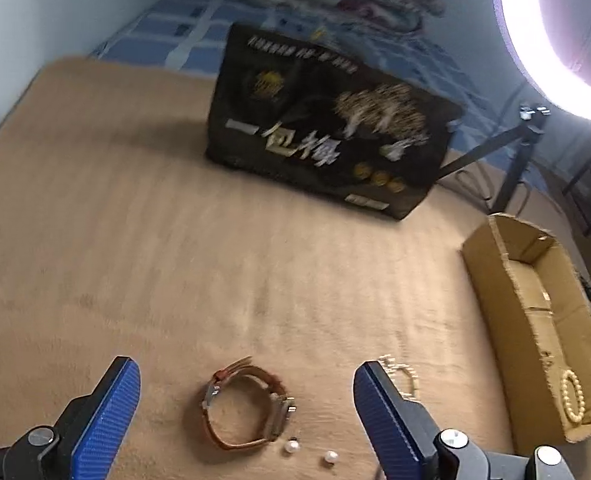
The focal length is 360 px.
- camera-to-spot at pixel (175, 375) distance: 22.0 cm
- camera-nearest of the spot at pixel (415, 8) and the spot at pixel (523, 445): the spot at pixel (523, 445)
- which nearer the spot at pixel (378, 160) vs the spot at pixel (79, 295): the spot at pixel (79, 295)
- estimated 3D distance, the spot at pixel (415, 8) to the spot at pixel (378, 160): 86.1 cm
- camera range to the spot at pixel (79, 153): 31.1 cm
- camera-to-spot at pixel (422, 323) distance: 31.9 cm
